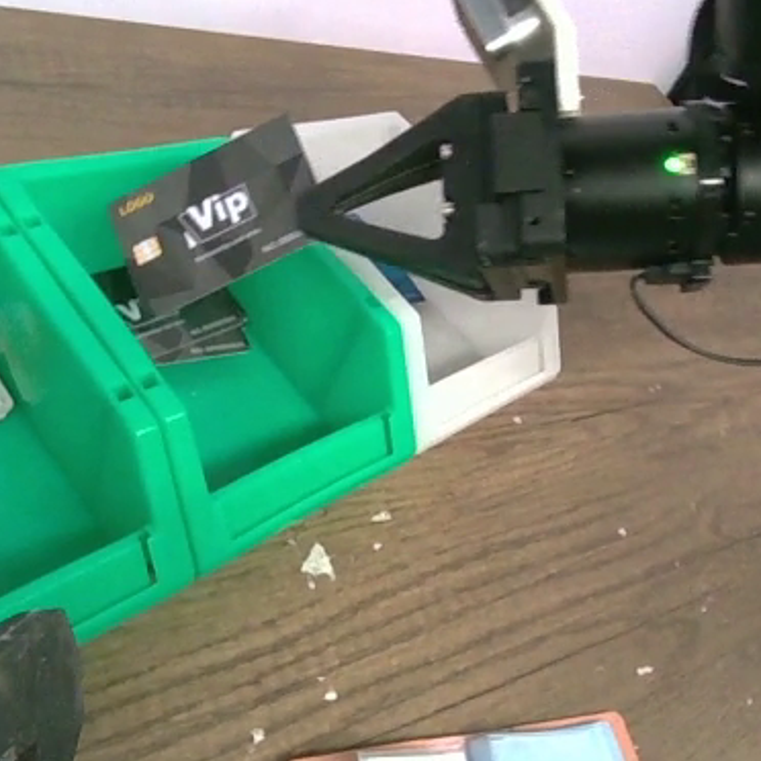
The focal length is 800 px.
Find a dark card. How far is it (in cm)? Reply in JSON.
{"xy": [213, 221], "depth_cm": 31.5}
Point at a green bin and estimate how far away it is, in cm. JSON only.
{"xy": [46, 508], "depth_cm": 32.4}
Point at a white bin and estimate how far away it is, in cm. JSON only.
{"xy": [467, 377], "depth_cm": 40.7}
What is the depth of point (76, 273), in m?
0.307
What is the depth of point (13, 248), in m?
0.304
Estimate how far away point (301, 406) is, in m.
0.408
